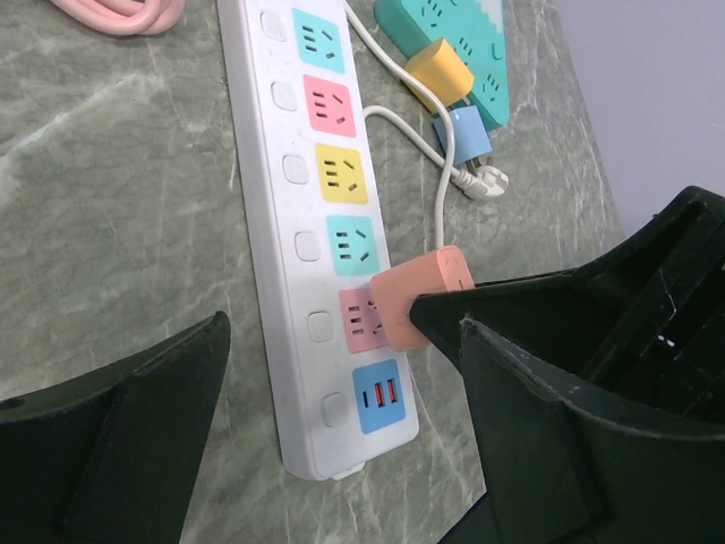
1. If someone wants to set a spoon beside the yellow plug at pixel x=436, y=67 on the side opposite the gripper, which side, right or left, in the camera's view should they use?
Right.
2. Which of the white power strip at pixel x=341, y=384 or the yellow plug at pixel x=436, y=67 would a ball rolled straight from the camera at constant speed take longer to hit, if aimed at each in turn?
The yellow plug.
